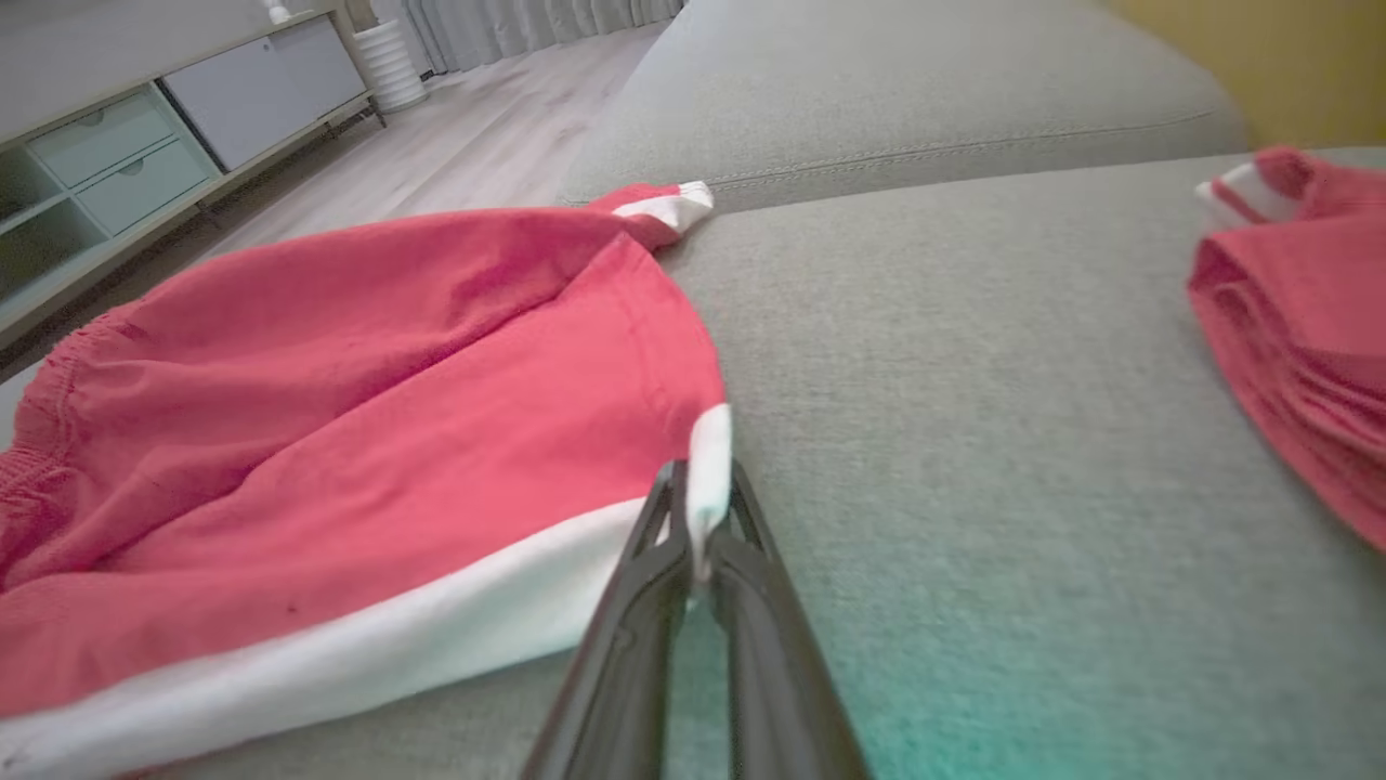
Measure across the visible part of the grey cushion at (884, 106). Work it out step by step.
Actual size ≈ 50.1 cm
Edges: (612, 106), (1232, 106)
Size in the image = 1232 − 612 = 620 px
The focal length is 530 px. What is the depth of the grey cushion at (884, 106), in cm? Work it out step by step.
Distance from the camera = focal length × actual size ÷ size in the image = 530 × 50.1 ÷ 620 = 42.8 cm
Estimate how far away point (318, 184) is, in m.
1.996
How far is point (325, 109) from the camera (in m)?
2.139
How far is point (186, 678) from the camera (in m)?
0.121
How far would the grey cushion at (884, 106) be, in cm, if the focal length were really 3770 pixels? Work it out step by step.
Distance from the camera = focal length × actual size ÷ size in the image = 3770 × 50.1 ÷ 620 = 304.6 cm
